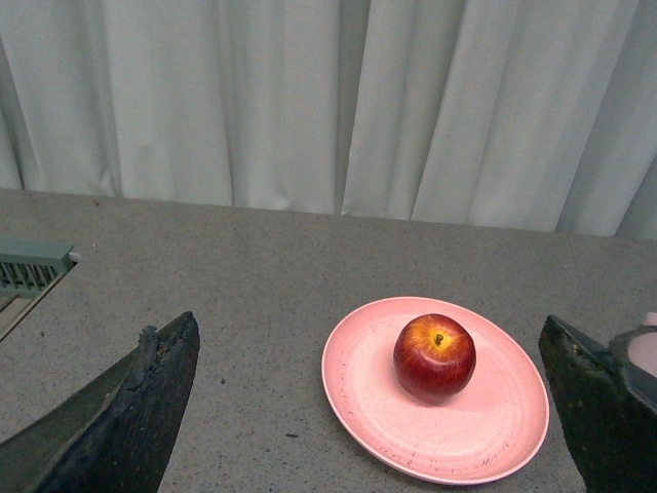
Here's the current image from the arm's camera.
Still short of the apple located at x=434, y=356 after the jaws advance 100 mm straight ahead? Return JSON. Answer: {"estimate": true}
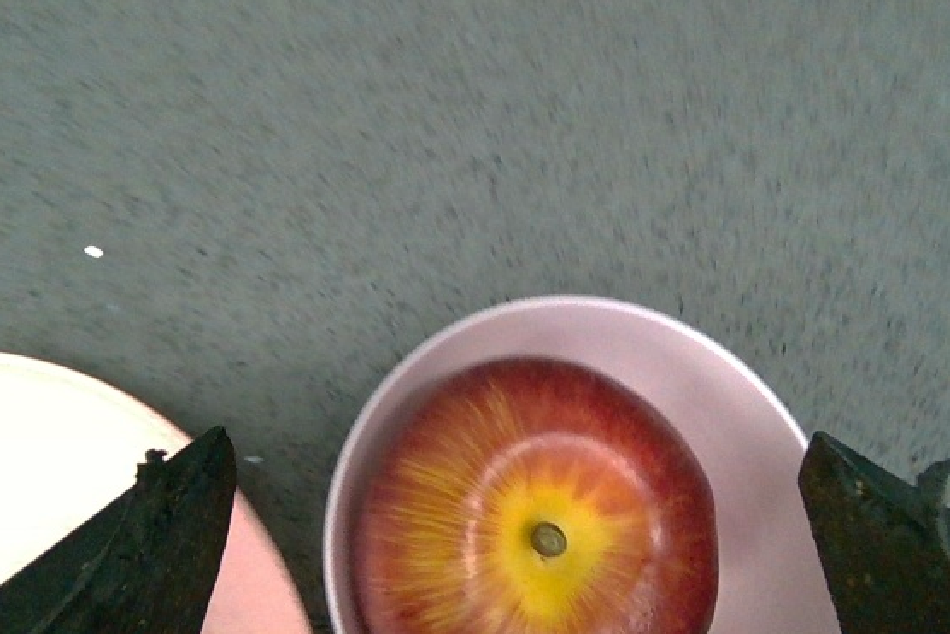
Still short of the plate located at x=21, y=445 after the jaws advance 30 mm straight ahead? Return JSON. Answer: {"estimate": true}
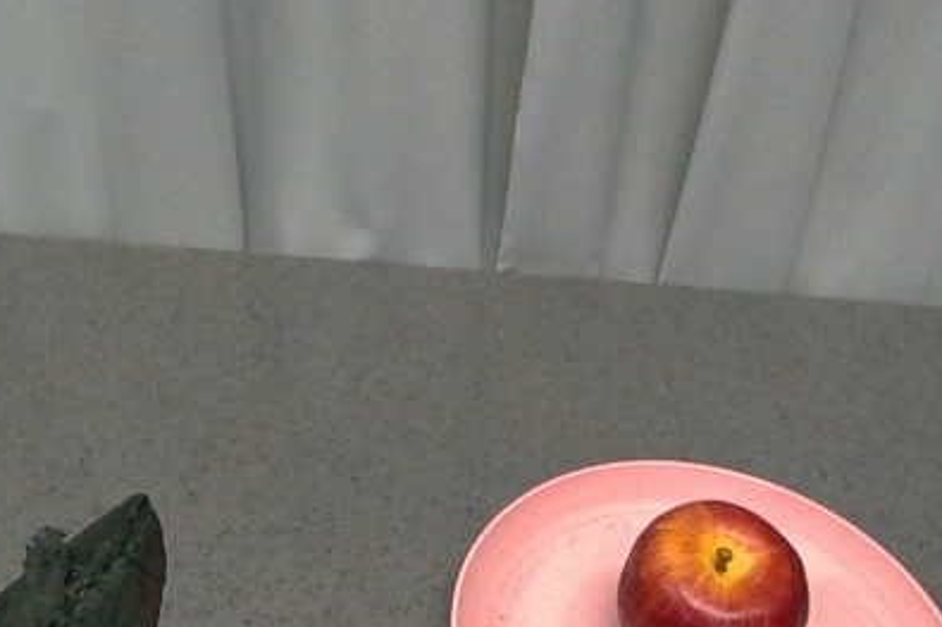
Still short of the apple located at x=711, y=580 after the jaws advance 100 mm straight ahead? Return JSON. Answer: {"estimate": true}
